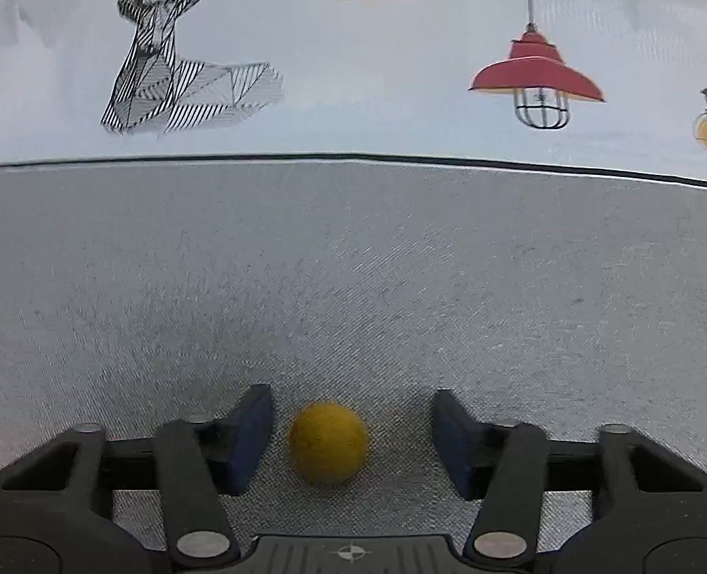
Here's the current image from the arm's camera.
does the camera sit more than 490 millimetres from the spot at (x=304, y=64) No.
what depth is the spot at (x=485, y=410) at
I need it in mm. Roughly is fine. 175
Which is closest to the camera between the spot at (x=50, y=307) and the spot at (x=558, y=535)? spot at (x=558, y=535)
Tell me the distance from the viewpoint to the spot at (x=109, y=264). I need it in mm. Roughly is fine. 226
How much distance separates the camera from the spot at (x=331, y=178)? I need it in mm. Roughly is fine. 248
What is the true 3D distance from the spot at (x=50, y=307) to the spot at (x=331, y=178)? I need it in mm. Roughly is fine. 155
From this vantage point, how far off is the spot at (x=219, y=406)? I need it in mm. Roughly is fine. 183
